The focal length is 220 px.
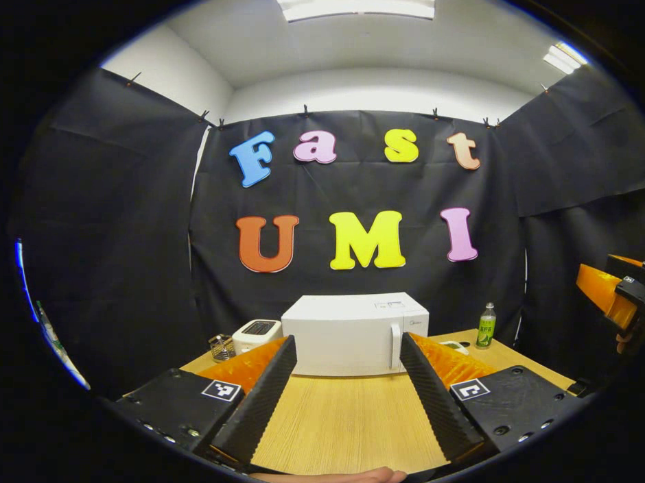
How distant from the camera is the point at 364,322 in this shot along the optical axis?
0.506 m

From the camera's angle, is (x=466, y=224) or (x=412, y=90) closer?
(x=466, y=224)

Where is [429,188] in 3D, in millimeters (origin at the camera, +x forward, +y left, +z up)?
(949, -516, 301)

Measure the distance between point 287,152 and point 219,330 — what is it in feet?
3.686

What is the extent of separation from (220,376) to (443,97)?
71.70 inches

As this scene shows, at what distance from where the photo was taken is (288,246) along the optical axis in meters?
0.999

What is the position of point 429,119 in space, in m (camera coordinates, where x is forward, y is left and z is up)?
(0.991, -0.595, 0.826)

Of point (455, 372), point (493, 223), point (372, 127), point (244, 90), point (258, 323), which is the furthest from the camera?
point (244, 90)

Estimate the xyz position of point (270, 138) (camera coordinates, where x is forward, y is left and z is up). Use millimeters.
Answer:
(1070, 304, 643)

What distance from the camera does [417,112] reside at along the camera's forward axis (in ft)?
3.370

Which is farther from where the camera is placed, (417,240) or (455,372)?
(417,240)

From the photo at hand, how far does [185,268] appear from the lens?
36.91 inches

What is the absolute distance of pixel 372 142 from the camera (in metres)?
1.016

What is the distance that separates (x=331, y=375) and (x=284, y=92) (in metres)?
1.876

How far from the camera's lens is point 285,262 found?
99.1 centimetres

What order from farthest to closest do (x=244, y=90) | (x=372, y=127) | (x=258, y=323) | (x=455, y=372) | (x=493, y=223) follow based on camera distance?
(x=244, y=90) → (x=372, y=127) → (x=493, y=223) → (x=258, y=323) → (x=455, y=372)

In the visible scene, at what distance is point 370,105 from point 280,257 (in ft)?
3.738

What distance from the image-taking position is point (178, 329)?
32.27 inches

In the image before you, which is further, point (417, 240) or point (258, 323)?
point (417, 240)

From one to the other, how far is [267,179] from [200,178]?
40.5cm

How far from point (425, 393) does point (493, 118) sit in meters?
1.765

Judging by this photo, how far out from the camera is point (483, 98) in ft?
3.328

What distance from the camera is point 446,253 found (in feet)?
2.887
